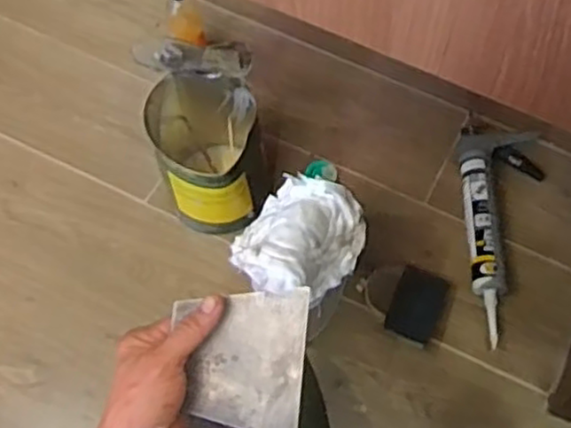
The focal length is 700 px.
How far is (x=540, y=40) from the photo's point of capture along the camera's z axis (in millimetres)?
430

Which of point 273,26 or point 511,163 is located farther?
point 273,26

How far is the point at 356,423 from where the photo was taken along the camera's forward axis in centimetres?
91.9

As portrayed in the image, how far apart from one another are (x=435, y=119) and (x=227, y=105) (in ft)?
1.135

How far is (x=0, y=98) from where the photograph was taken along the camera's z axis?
3.928 feet

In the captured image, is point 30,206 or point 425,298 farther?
point 30,206

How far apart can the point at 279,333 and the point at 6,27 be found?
0.985 metres

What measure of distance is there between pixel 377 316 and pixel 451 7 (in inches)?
23.75

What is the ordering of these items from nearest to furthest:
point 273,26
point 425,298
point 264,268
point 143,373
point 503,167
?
point 143,373
point 264,268
point 425,298
point 503,167
point 273,26

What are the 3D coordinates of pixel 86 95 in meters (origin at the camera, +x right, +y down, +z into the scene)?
(-0.335, -0.201, 1.233)

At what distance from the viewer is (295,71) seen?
1189 mm

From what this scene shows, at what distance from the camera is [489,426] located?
904mm

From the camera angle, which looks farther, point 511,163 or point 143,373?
point 511,163

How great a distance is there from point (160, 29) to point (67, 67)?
0.578ft

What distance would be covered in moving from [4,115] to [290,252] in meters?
0.649

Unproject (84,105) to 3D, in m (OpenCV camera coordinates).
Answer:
(-0.337, -0.182, 1.229)

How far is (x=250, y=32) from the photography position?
119.6cm

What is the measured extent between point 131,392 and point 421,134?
0.784 meters

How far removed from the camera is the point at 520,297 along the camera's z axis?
1002 millimetres

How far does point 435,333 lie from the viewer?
3.185ft

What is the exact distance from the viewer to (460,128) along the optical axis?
1120 millimetres

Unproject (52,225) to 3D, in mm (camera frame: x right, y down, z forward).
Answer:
(-344, 18, 1082)

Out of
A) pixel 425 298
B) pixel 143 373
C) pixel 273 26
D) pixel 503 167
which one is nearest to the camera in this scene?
pixel 143 373
